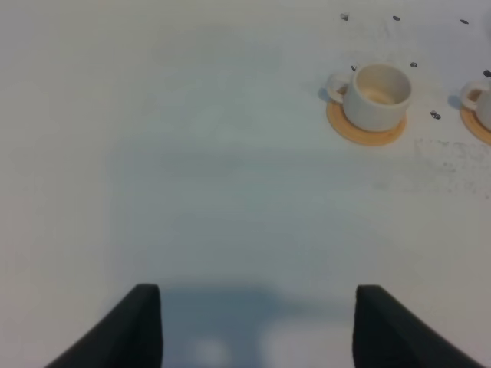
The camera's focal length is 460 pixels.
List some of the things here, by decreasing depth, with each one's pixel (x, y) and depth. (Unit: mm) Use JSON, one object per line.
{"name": "round wooden coaster", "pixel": [469, 119], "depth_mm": 440}
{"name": "round wooden coaster", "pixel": [336, 116], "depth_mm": 427}
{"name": "white ceramic cup", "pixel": [376, 97], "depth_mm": 424}

